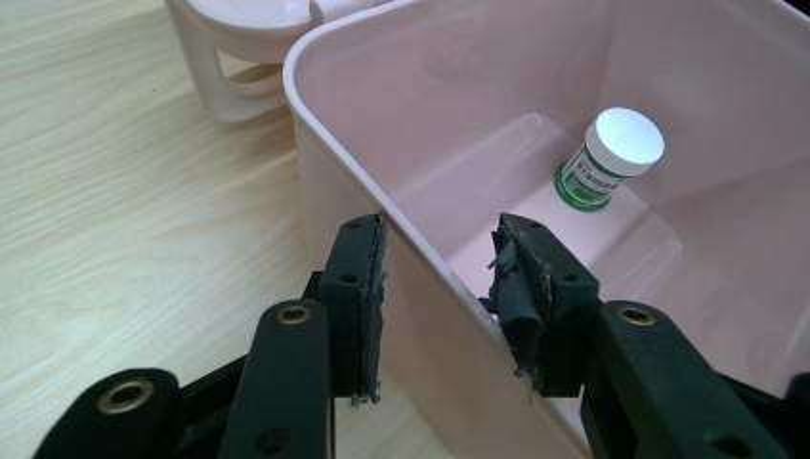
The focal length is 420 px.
Q1. how wide is the small white bottle, more than 0.5 inches?
A1. Yes.

Q2. Can you tell how far the small white bottle is from the camera, in inches?
A2. Depth: 8.8 inches.

